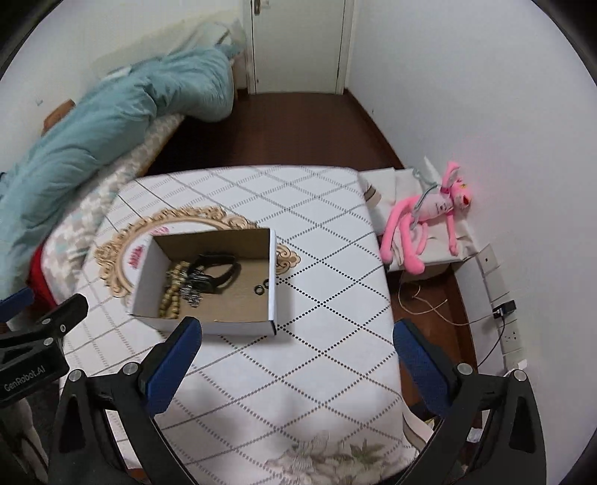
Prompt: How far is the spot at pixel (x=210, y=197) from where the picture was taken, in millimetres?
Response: 413 mm.

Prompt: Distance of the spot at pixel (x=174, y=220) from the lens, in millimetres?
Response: 383 mm.

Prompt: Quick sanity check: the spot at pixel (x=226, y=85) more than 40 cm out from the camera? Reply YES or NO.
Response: YES.

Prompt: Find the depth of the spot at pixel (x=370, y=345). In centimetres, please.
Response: 27.8 cm.

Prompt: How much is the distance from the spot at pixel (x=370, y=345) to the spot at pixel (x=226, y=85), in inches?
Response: 58.2 in.

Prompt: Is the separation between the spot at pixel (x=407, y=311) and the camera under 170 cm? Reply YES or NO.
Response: YES.

